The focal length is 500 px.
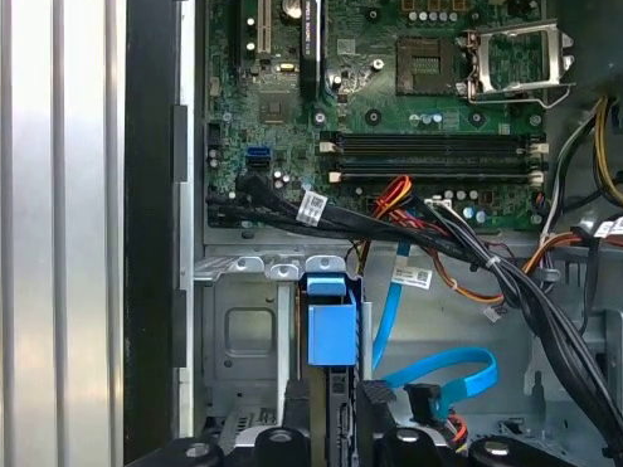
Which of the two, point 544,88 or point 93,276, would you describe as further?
point 93,276

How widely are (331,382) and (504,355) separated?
21.1 cm

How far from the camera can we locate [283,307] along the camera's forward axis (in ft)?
0.730

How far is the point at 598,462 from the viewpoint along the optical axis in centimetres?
31.5

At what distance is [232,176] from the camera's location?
1.167 feet

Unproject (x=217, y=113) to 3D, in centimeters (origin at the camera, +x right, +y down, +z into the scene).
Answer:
(-6.8, -8.6, 35.5)

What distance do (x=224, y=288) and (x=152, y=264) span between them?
0.174 meters

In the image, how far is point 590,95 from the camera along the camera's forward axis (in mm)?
345

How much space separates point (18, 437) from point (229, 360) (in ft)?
0.563

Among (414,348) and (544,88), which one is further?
(414,348)

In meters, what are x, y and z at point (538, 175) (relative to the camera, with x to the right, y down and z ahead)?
(0.157, -0.040, 0.346)

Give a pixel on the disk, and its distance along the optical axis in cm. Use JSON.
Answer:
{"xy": [330, 334], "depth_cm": 22.1}

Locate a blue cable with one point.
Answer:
[480,382]

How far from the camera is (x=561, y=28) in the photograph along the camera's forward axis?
1.141 feet

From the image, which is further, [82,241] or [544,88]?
[82,241]

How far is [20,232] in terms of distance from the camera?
14.62 inches

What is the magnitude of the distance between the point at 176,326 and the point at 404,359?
0.731 feet

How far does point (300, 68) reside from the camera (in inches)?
11.49

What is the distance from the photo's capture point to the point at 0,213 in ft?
1.215
